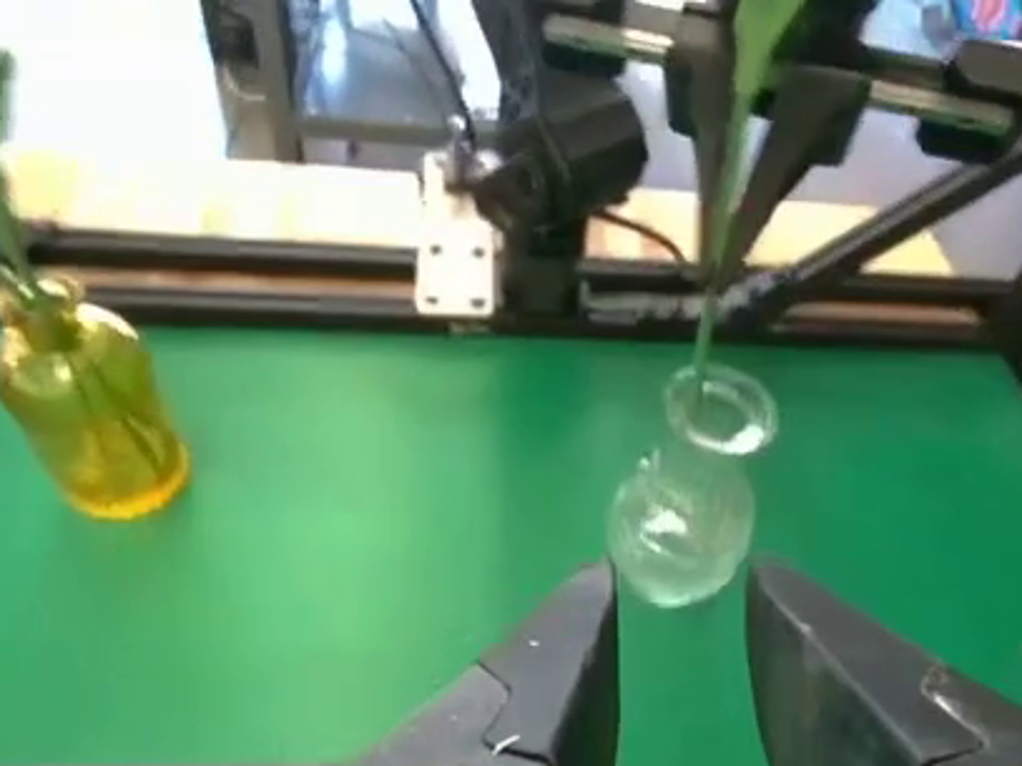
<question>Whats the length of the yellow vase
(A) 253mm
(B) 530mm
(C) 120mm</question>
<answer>C</answer>
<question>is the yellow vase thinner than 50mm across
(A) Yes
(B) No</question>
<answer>B</answer>
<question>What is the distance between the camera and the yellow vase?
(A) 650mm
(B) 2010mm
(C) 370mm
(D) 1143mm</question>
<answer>C</answer>
